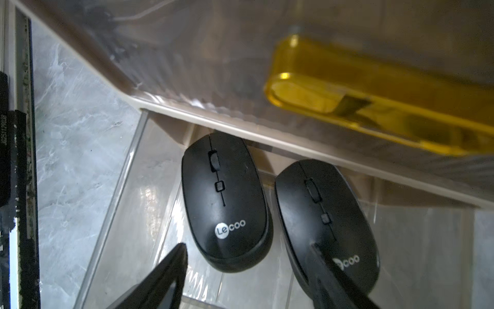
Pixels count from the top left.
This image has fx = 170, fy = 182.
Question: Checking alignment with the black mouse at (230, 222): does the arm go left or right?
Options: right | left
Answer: left

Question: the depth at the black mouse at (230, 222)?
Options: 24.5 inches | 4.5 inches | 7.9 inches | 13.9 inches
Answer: 4.5 inches

